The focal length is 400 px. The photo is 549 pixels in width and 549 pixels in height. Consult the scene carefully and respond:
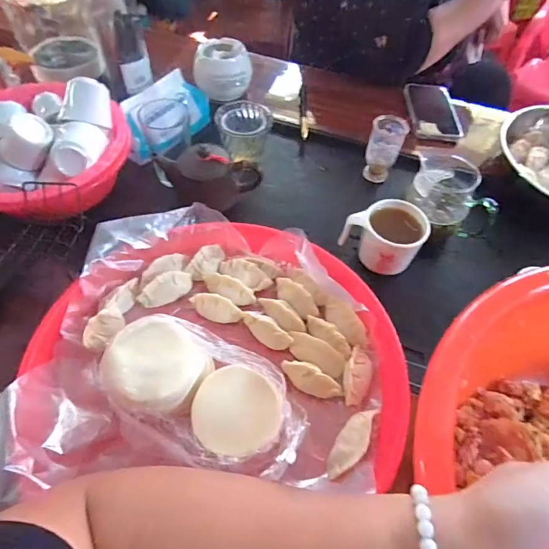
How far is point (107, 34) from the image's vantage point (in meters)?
0.66

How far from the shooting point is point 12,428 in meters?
0.33

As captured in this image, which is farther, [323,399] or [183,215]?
[183,215]

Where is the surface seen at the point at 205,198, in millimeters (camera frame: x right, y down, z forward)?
(-98, -109, 570)

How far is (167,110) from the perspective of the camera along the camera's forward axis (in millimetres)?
621

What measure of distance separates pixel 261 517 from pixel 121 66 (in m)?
0.67

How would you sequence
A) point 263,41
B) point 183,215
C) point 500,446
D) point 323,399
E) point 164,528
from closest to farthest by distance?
point 164,528 → point 500,446 → point 323,399 → point 183,215 → point 263,41

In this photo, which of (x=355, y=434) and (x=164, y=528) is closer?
(x=164, y=528)

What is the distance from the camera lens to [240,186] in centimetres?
55.9

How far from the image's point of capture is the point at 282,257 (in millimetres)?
505

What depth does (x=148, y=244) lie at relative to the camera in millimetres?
442

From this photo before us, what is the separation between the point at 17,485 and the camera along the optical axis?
0.30 metres

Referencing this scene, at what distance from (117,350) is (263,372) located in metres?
0.13

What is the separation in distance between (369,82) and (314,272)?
45.5 cm

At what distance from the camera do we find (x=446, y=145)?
702 mm

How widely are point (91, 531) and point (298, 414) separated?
20.6 centimetres

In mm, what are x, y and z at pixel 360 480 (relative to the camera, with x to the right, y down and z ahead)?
(73, 176, 339)

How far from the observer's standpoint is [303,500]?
0.22 meters

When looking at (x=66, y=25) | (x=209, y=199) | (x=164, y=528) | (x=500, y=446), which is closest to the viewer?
(x=164, y=528)

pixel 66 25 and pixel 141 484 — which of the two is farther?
pixel 66 25

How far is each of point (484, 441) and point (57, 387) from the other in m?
0.40

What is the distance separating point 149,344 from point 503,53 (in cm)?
239.9

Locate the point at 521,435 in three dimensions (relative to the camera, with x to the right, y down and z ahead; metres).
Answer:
(0.213, 0.139, 0.343)
